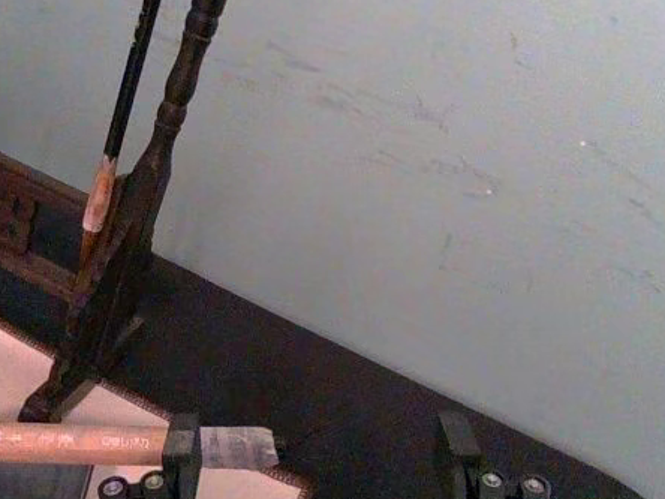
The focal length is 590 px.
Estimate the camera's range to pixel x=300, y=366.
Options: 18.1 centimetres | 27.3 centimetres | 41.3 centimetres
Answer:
41.3 centimetres
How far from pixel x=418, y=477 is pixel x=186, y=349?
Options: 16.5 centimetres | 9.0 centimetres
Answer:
16.5 centimetres
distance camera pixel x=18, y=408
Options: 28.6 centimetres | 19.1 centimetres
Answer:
28.6 centimetres
